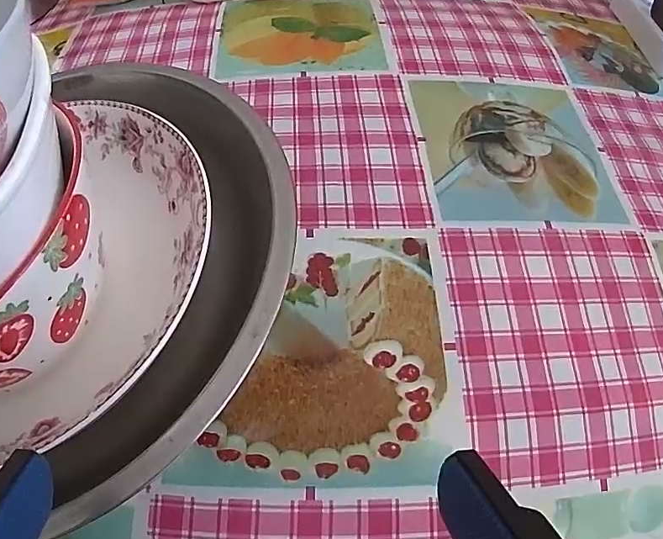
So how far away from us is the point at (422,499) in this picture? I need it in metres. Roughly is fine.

0.18 m

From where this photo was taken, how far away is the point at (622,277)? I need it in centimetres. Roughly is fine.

24 cm

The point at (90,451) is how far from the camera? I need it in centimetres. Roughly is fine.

13 cm

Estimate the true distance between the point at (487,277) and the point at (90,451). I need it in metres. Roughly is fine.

0.18 m

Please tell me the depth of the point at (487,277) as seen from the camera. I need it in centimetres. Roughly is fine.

23 cm

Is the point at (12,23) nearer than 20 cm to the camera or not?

yep

